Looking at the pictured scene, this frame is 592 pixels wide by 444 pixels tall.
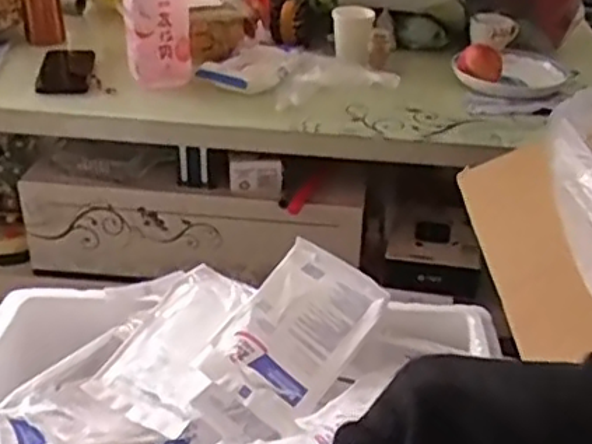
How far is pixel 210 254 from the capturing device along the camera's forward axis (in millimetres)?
1238

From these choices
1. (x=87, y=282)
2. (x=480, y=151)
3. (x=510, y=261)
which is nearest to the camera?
(x=510, y=261)

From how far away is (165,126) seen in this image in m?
1.174

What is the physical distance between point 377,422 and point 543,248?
18.36 inches

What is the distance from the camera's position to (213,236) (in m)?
1.223

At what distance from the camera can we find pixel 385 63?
1.246m

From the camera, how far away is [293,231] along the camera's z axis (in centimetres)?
119.2

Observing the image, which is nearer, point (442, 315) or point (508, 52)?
point (442, 315)

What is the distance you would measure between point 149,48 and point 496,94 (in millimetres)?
526

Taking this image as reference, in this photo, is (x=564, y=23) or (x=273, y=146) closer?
(x=273, y=146)

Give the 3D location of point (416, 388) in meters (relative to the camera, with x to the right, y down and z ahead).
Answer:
(0.040, 0.056, 0.259)

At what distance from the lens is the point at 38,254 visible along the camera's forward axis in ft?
4.193

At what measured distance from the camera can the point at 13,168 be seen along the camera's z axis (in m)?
1.302

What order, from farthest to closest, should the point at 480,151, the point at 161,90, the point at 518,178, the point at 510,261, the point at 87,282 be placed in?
the point at 87,282
the point at 161,90
the point at 480,151
the point at 518,178
the point at 510,261

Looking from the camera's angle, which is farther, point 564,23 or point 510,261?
point 564,23

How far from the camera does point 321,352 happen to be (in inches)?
30.52

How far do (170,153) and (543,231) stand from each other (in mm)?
652

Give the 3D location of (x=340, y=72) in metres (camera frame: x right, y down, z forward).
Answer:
(0.071, -0.234, 1.220)

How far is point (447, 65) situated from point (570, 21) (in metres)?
0.289

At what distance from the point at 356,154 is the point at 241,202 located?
0.617 ft

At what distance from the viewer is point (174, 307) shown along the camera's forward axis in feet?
2.829

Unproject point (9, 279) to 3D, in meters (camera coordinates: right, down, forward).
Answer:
(-0.466, 0.094, 1.329)

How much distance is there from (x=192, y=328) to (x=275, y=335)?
0.108 metres
